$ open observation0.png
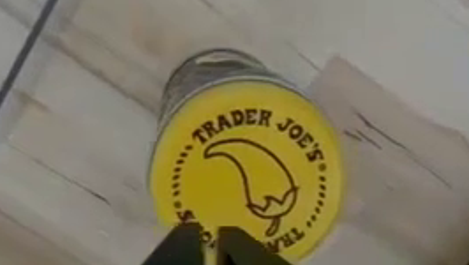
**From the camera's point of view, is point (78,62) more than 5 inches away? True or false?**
True

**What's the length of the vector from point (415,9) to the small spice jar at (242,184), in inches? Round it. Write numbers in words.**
Five inches

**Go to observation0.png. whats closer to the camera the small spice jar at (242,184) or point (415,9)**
The small spice jar at (242,184)

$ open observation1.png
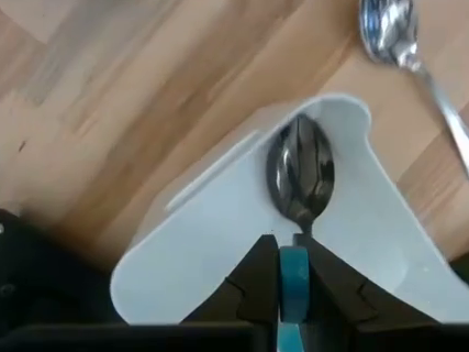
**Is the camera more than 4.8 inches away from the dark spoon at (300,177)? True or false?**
True

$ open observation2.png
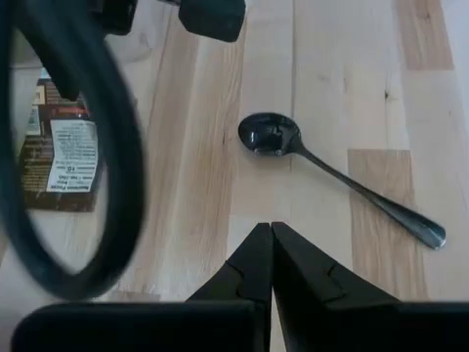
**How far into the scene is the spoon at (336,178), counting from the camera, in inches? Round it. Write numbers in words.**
Nine inches

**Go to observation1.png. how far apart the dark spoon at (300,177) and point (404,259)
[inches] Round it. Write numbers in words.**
Five inches

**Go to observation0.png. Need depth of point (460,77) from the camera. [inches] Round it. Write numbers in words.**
Ten inches

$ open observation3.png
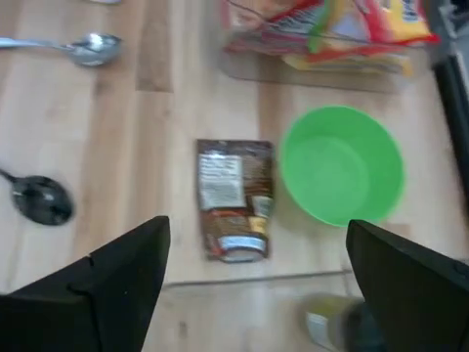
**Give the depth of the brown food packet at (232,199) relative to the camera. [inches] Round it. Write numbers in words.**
Twelve inches

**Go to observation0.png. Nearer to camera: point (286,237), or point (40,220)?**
Point (286,237)

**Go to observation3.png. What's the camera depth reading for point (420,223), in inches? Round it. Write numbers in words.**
Thirteen inches

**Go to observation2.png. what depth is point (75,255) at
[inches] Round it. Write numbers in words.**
Ten inches

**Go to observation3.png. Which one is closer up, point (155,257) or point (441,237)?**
Point (155,257)

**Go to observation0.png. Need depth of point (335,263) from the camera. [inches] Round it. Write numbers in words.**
Ten inches

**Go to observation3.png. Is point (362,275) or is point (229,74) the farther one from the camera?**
Point (229,74)

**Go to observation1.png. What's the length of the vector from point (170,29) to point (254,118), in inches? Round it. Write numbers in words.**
Three inches

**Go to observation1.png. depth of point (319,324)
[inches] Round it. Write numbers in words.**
Three inches

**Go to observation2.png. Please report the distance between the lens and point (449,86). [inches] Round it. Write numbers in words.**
Ten inches

